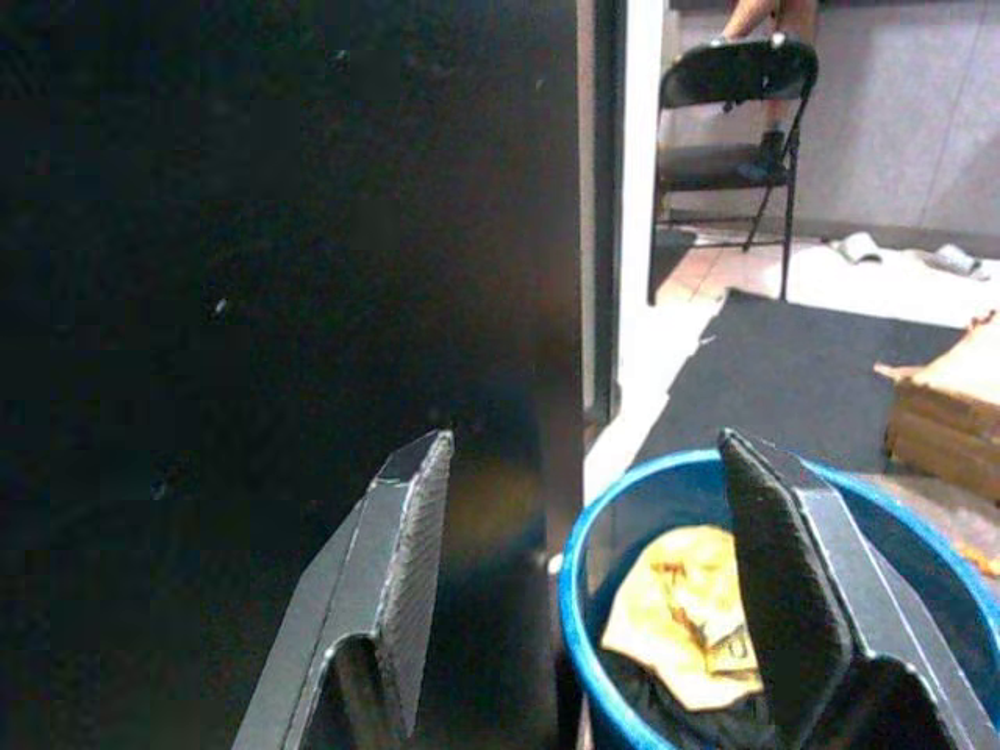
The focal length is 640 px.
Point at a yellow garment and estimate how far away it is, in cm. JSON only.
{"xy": [675, 621], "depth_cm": 56.8}
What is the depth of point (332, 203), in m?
0.239
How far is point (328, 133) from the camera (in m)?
0.232
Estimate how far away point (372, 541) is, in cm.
8.2
